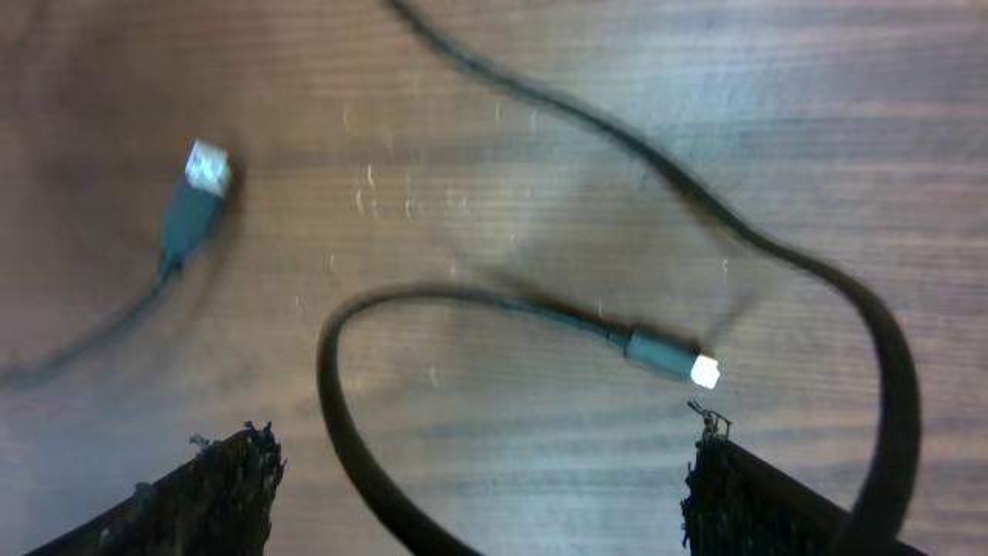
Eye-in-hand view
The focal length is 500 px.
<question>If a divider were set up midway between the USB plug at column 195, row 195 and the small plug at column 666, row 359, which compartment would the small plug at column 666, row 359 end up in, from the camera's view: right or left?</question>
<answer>Right</answer>
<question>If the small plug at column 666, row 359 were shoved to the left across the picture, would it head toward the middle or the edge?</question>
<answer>The middle</answer>
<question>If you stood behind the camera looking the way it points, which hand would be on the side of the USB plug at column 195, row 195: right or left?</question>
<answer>Left</answer>
